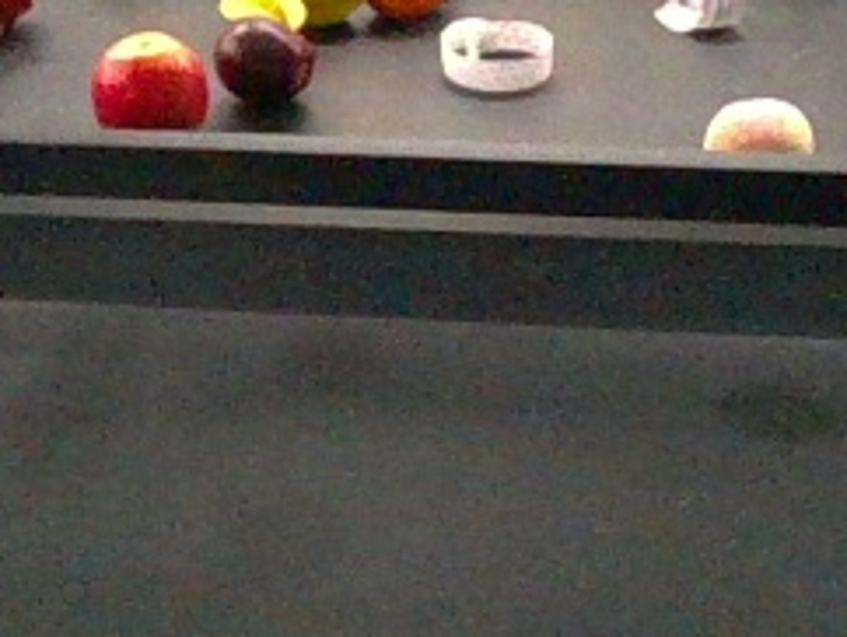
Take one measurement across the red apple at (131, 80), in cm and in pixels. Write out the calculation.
Real size ≈ 8.5 cm
Opposite edges: (92, 80), (204, 80)
Apparent size = 204 - 92 = 112 px
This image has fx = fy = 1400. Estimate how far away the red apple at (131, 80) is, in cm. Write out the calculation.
Distance from the camera = focal length * real size / apparent size = 1400 * 8.5 / 112 = 106.2 cm
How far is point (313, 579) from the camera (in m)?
0.709
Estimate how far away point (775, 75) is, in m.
1.213
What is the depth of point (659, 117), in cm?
114.4
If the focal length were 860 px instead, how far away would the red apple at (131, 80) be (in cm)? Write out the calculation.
Distance from the camera = focal length * real size / apparent size = 860 * 8.5 / 112 = 65.3 cm
